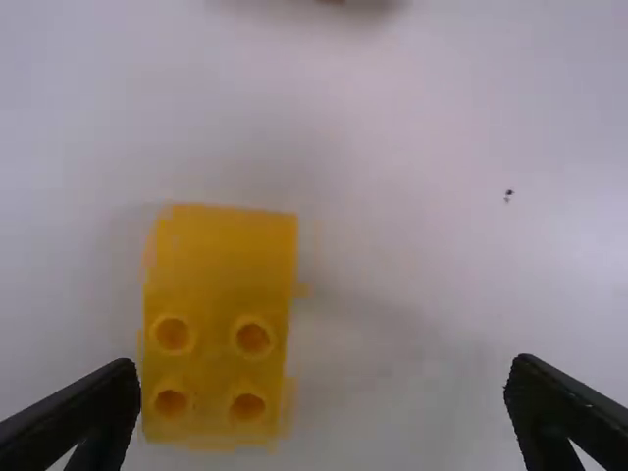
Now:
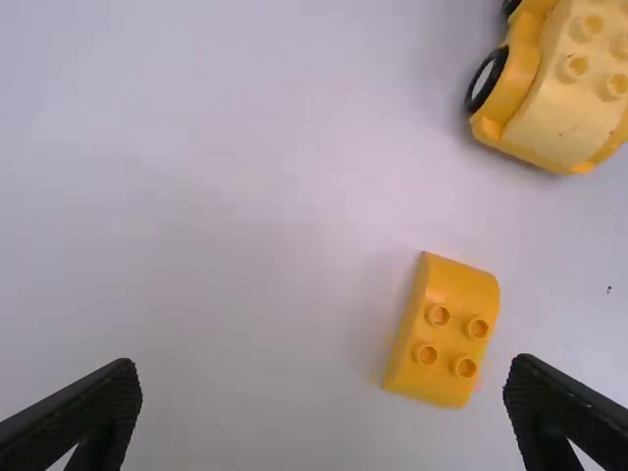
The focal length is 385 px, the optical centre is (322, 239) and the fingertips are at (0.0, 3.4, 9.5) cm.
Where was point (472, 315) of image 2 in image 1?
[232, 319]
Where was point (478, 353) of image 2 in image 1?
[261, 380]
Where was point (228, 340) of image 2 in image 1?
out of view
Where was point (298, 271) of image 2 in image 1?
out of view
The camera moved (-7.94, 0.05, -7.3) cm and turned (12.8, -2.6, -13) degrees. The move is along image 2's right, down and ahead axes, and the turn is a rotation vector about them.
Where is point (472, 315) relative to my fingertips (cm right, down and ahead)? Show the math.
Same point in image 1: (232, 319)
Lens distortion: small
Without the rotation = (232, 319) rotated by (-12.8, 2.6, 13) degrees = (218, 390)
Parallax in x = 218 - 472 = -254 px
Pixels from centre = 218 - 322 = -104 px
Depth = (focal length * move right - pixels from centre * move ahead) / parallax = (385 * (-7.94) - (-104) * (-7.3)) / (-254) = (-3056.9 - 759.2) / (-254) = -3816.1 / (-254) = 15.0 cm
Right of the camera = (x - centre x) * depth / focal length = (472 - 322) * 15.0 / 385 = 5.8 cm
Down from the camera = (y - centre y) * depth / focal length = (315 - 239) * 15.0 / 385 = 3.0 cm
Offset = (right, down, depth) - fingertips = (5.8, 3.0, 15.0) - (0.0, 3.4, 9.5) = (5.8, -0.4, 5.5) cm
Between the fingers? no
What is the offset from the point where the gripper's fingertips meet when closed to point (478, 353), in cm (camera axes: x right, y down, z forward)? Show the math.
Same point in image 1: (261, 380)
Lens distortion: small
Without the rotation = (261, 380) rotated by (-12.8, 2.6, 13) degrees = (229, 467)
Parallax in x = 229 - 478 = -249 px
Pixels from centre = 229 - 322 = -93 px
Depth = (focal length * move right - pixels from centre * move ahead) / parallax = (385 * (-7.94) - (-93) * (-7.3)) / (-249) = (-3056.9 - 678.9) / (-249) = -3735.8 / (-249) = 15.0 cm
Right of the camera = (x - centre x) * depth / focal length = (478 - 322) * 15.0 / 385 = 6.1 cm
Down from the camera = (y - centre y) * depth / focal length = (353 - 239) * 15.0 / 385 = 4.4 cm
Offset = (right, down, depth) - fingertips = (6.1, 4.4, 15.0) - (0.0, 3.4, 9.5) = (6.1, 1.0, 5.5) cm
Between the fingers? no
